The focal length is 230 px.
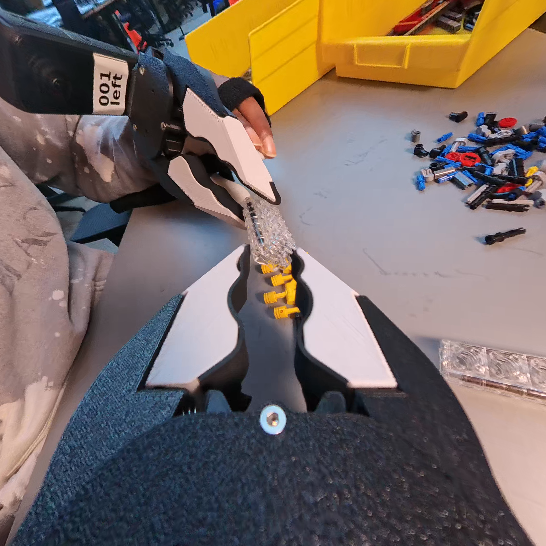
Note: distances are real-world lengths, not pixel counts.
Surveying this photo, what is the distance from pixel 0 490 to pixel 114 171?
0.341 meters

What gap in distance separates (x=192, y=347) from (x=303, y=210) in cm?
20.5

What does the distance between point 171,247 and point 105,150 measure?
168 millimetres

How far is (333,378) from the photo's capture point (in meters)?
0.065

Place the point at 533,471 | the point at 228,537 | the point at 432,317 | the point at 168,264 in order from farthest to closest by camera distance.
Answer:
the point at 168,264 > the point at 432,317 > the point at 533,471 > the point at 228,537

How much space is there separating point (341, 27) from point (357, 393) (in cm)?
49.1

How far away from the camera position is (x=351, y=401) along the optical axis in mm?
64

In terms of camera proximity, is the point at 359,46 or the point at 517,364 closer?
the point at 517,364

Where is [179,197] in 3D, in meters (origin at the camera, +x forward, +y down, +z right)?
(0.201, -0.066, -0.082)

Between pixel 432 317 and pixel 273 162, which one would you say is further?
pixel 273 162

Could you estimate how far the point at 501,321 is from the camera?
145 millimetres

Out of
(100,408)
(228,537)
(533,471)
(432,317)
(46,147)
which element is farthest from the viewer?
(46,147)

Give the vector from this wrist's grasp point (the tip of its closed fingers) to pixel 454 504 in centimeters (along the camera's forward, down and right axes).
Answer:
(-11.2, 5.5, 3.2)

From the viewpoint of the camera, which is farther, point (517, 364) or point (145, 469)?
point (517, 364)

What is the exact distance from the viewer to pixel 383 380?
0.211 ft

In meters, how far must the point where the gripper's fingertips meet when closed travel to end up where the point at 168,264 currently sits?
0.168

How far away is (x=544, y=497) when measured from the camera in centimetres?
10.6

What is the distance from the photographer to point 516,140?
0.203 metres

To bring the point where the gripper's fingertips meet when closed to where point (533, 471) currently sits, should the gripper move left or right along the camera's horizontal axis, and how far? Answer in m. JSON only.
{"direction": "right", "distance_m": 0.126}

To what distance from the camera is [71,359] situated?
0.216 m

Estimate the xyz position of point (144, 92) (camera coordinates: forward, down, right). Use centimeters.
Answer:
(18.2, -14.3, -10.2)

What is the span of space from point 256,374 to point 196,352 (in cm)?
11.5

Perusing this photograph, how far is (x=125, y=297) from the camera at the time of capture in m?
0.260

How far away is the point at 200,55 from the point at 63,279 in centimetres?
46.1

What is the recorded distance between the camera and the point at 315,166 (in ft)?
0.913

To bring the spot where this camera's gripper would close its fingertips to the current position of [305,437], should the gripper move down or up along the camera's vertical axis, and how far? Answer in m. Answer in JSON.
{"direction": "down", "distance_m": 0.050}

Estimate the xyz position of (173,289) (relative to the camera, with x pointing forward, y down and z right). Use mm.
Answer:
(244, 18, -106)
